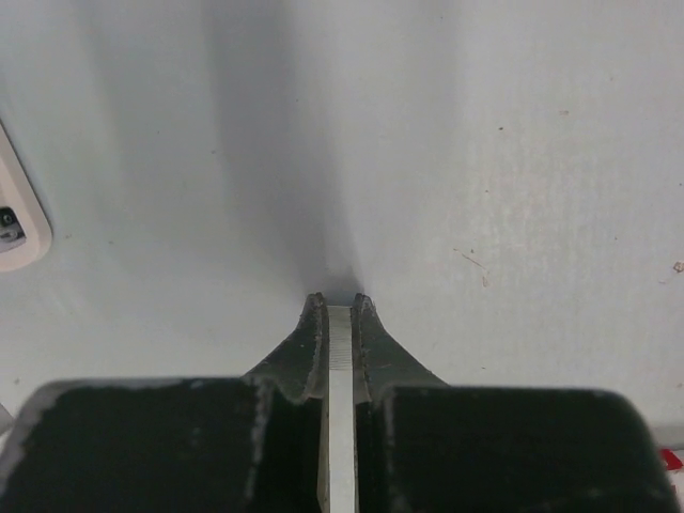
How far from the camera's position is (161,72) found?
13.7 cm

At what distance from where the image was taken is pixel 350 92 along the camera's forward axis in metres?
0.134

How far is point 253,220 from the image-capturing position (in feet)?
0.488

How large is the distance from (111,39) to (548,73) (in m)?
0.140

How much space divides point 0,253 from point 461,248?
0.547 feet

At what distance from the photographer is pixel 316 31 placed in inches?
5.11

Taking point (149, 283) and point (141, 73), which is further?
point (149, 283)

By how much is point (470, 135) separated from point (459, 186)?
17mm

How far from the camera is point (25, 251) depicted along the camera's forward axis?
0.151 metres

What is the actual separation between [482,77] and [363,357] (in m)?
0.096

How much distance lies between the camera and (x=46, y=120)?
0.472 ft

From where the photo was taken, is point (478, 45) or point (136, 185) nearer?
point (478, 45)

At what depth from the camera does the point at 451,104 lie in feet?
0.436

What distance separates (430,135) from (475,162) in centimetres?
1.7

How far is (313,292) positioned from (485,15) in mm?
106

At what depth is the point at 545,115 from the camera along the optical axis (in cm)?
13.2

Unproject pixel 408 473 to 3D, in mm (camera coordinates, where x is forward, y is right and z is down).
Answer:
(30, 4, 16)

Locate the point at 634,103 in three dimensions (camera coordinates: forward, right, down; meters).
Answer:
(0.128, 0.089, -0.048)

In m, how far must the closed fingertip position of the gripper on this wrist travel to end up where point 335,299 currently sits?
0.006

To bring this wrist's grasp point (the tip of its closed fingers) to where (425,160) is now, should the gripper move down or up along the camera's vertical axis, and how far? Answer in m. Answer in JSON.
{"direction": "up", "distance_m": 0.049}

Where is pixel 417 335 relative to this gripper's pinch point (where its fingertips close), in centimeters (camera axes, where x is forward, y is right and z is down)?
(0.7, 2.7, 1.2)

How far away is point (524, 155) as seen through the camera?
13.5 centimetres

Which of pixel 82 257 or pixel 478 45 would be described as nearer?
pixel 478 45

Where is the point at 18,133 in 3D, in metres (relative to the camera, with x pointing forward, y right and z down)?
(0.146, -0.116, -0.044)

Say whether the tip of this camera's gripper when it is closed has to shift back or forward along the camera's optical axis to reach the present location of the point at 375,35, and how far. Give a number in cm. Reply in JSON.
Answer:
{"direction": "back", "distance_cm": 2.1}
